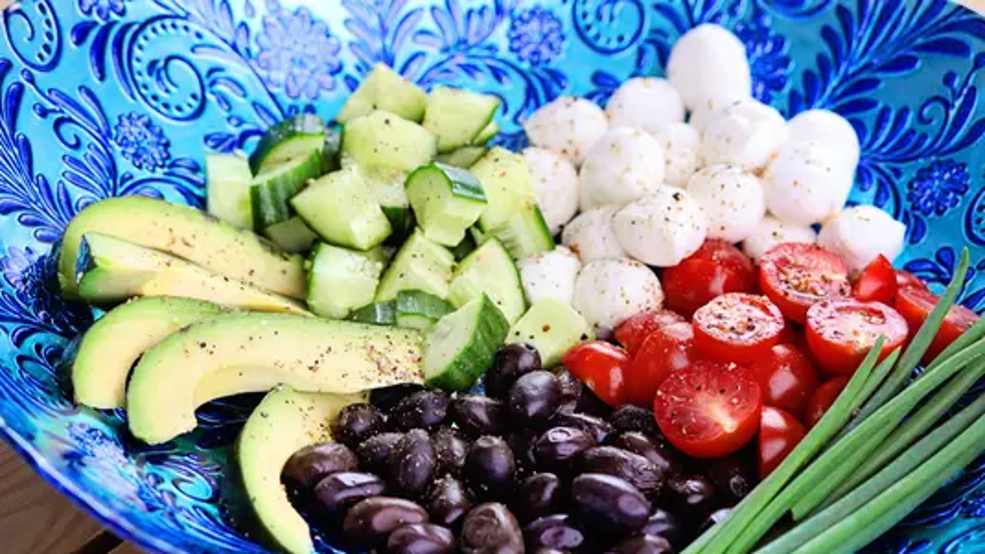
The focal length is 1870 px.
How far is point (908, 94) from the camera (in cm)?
59.0
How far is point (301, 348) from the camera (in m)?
0.484
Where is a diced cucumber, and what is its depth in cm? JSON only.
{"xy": [464, 345], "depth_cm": 49.9}
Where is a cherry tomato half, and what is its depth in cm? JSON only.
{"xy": [709, 409], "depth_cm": 47.7}
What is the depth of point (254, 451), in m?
0.459
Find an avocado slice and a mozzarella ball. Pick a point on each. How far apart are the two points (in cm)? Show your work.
Avocado slice: at (264, 361), depth ≈ 47.8 cm
Mozzarella ball: at (615, 291), depth ≈ 53.9 cm
Gap in the image plane ≈ 9.8 cm
Depth gap = 53.9 − 47.8 = 6.1 cm
Distance = √(gap in the image plane² + depth gap²) = √(9.8² + 6.1²) = 11.5 cm
